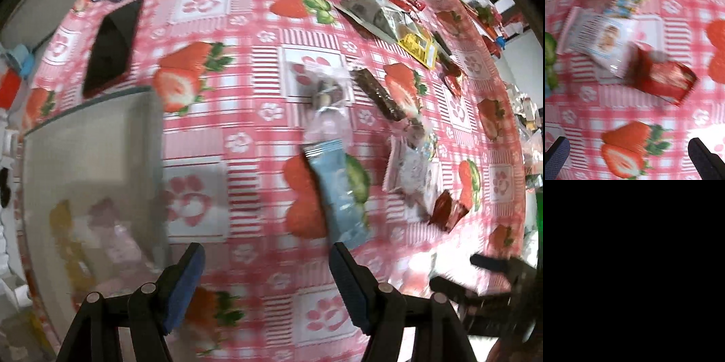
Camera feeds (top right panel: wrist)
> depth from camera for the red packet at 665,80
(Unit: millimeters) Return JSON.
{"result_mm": 141}
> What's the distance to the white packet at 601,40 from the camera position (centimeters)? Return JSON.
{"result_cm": 13.4}
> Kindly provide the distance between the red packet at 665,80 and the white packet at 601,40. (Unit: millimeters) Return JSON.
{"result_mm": 75}
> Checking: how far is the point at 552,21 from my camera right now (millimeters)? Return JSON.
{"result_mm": 151}
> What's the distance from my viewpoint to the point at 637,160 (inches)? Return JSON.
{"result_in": 6.8}
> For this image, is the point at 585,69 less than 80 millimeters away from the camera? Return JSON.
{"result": false}
